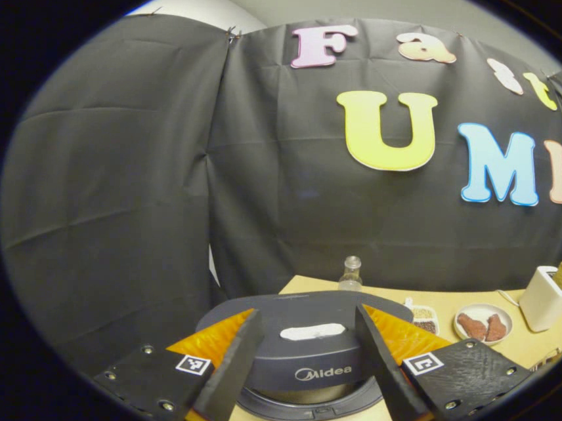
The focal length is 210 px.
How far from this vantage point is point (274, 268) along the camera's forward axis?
2.796ft

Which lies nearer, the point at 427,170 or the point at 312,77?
the point at 427,170

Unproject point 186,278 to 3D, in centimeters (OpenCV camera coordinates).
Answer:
(-39.9, 31.1, 76.3)

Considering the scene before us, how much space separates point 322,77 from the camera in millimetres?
662

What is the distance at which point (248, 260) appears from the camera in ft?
2.923

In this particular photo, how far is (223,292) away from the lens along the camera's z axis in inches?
37.70

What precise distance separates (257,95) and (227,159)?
0.345 metres

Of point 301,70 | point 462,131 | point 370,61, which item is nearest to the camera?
point 462,131

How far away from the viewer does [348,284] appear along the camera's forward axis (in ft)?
1.670

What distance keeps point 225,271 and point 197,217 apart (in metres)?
0.329

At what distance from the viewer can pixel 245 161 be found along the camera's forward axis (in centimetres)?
79.4

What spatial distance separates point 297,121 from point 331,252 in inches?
22.11

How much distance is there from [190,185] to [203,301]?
1.871ft

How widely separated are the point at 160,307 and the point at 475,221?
4.038ft

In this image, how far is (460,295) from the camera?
485mm

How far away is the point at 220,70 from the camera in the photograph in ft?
2.719

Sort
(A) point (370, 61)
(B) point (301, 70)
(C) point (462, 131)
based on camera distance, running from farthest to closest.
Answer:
(B) point (301, 70) → (A) point (370, 61) → (C) point (462, 131)

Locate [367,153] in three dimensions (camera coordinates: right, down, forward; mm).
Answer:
(278, -215, 617)

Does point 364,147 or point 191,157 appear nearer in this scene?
point 364,147

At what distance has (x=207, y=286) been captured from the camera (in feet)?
2.767

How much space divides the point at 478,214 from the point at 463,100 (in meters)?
0.491

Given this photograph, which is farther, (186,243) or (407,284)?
(186,243)

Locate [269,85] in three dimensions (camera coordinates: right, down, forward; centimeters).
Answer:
(-7.0, -60.9, 75.6)
